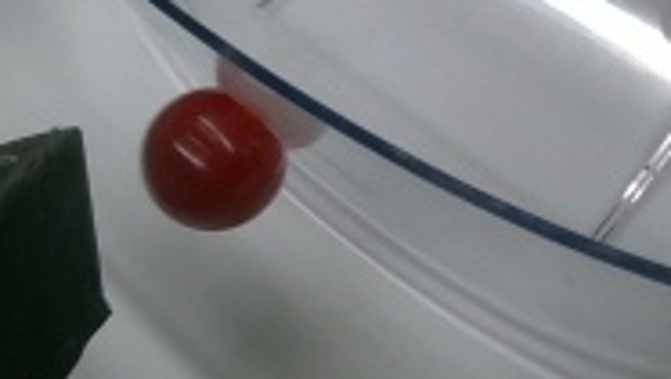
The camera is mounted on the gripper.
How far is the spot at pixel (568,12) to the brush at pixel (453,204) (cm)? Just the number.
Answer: brush not found
In terms of distance to the camera, which is greater: the spot at pixel (647,182) or the small red knob at pixel (214,160)?
Answer: spot at pixel (647,182)
